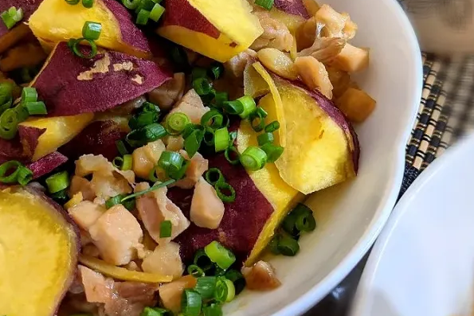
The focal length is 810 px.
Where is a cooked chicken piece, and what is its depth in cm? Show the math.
Position in the image: (118, 296)
Endpoints: (81, 281), (153, 306)
Apparent size = sqrt((153 - 81)^2 + (306 - 281)^2) = 76 px
Actual size ≈ 2.3 cm
Depth = focal length * actual size / apparent size = 810 * 2.3 / 76 = 24.5 cm
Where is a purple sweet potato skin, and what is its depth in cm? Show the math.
Position in the image: (96, 83)
Endpoints: (33, 85), (171, 74)
Apparent size = sqrt((171 - 33)^2 + (85 - 74)^2) = 138 px
Actual size ≈ 4.3 cm
Depth = focal length * actual size / apparent size = 810 * 4.3 / 138 = 25.2 cm
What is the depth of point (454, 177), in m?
0.281
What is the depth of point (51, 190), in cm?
25.1
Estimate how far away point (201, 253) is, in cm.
25.2
